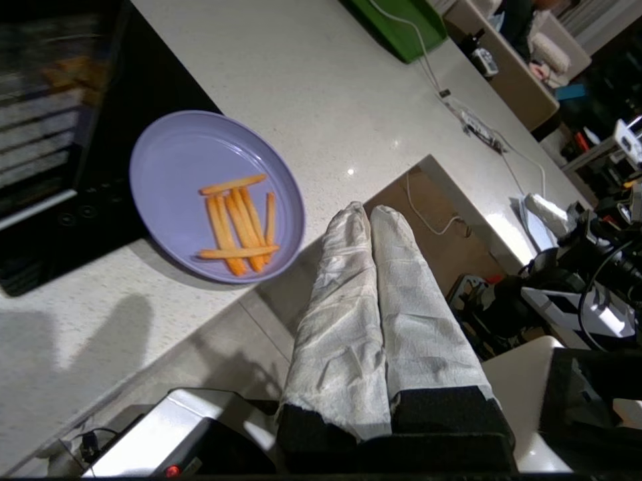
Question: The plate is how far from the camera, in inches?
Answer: 17.3 inches

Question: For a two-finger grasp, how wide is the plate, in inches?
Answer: 7.6 inches

